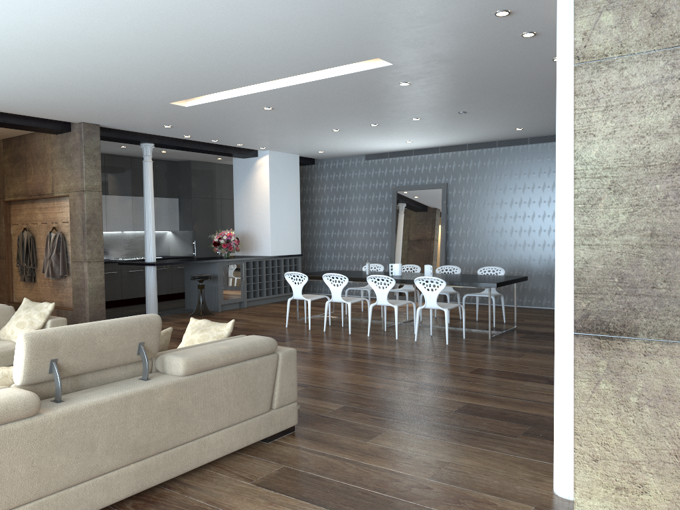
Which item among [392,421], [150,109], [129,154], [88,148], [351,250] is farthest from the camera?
[351,250]

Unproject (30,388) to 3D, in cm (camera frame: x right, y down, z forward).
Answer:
(-152, 65, 288)

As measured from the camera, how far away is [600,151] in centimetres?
214

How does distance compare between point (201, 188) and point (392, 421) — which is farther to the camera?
point (201, 188)

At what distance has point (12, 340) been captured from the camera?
5.61 meters

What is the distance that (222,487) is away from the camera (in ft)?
10.7

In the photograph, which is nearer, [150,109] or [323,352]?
[323,352]

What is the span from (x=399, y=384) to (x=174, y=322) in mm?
5079

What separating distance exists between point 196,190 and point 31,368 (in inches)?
410

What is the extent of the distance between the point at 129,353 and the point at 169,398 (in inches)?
13.1

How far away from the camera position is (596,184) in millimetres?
2155

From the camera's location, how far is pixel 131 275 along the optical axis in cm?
1159

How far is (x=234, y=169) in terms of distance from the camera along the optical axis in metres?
12.0

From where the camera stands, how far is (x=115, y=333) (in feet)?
10.3

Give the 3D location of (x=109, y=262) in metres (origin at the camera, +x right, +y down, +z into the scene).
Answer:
(-4.37, 0.14, 11.16)

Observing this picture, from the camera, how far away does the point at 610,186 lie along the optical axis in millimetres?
2128

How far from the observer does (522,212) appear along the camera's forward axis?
1044 cm

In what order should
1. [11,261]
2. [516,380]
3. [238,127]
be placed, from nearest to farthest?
[516,380], [238,127], [11,261]

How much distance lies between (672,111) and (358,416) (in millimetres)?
3142

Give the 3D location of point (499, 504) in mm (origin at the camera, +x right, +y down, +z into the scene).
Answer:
(809, 1269, 2997)

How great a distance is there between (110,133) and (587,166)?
825 centimetres

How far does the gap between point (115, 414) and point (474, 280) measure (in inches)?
219

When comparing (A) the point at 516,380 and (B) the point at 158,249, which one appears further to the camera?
(B) the point at 158,249
